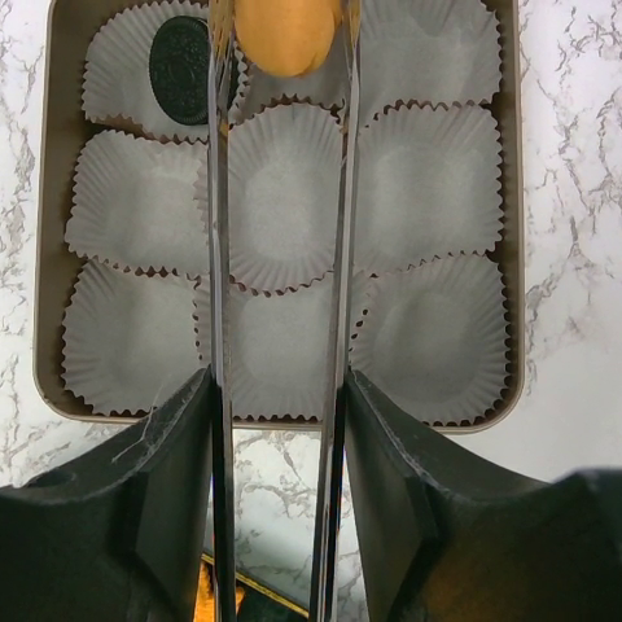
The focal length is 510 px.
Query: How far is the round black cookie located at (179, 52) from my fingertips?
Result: 16.7 centimetres
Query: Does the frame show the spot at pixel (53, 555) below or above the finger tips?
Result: below
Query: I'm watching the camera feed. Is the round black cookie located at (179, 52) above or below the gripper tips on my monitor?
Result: above
